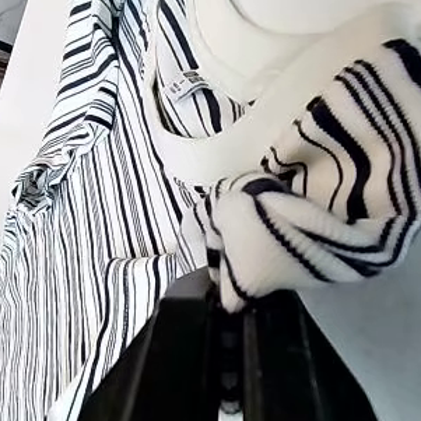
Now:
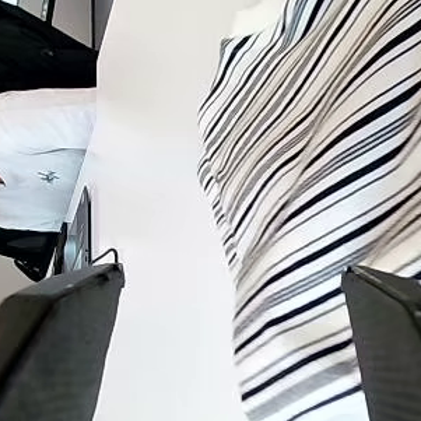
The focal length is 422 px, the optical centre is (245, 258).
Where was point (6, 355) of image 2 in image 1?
on the gripper
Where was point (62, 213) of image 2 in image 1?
out of view
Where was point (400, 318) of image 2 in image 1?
on the gripper
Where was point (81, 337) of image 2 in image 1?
on the gripper
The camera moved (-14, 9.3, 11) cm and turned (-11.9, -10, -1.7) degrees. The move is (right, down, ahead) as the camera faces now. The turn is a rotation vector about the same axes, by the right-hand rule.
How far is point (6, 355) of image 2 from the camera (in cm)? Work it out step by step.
Match in image 1: it moves with the camera, so can't triangulate
Depth ≈ 6.0 cm
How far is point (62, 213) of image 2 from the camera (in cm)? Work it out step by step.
Match in image 1: out of view, so can't triangulate
Depth ≈ 101.3 cm
